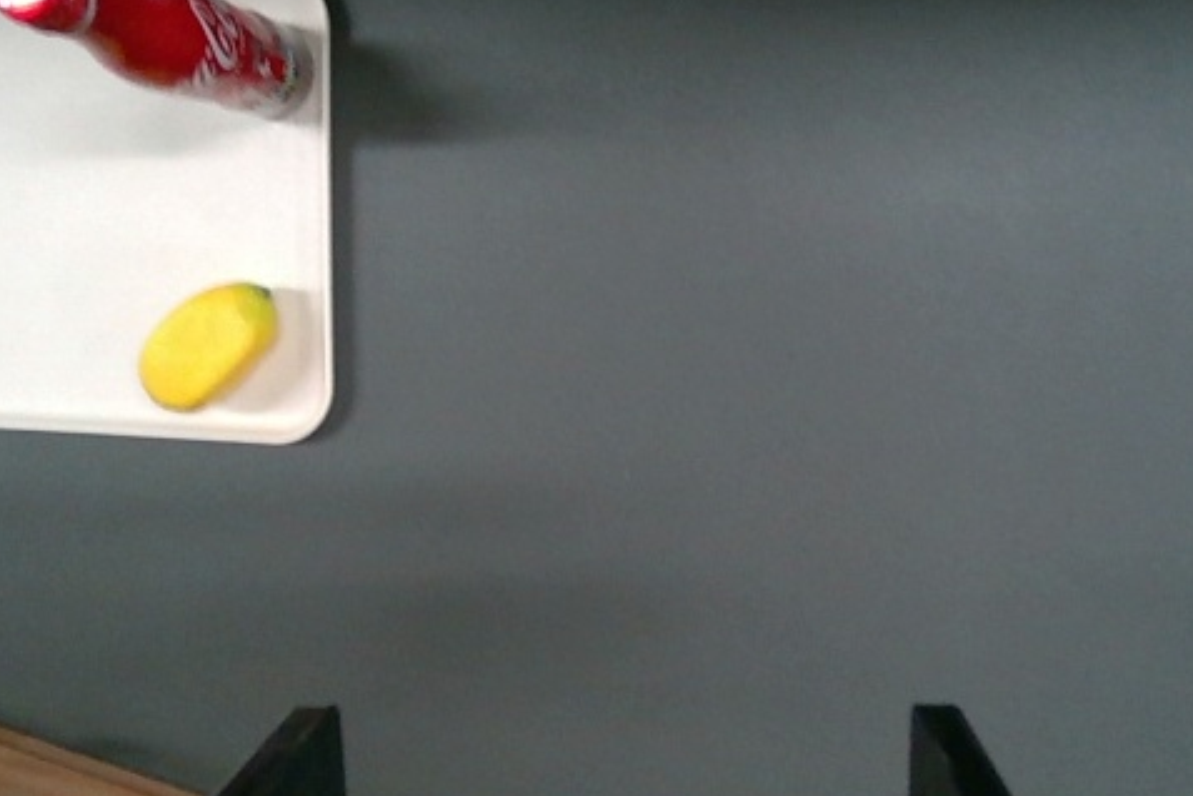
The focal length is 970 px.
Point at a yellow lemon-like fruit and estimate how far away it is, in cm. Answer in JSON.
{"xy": [206, 344], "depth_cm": 51.1}
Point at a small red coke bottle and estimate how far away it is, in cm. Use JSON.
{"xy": [168, 28], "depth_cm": 40.6}
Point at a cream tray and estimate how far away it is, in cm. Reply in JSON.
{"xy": [16, 241], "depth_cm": 55.4}
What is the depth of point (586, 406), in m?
0.55
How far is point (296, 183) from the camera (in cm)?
54.0
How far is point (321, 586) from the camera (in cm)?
57.7
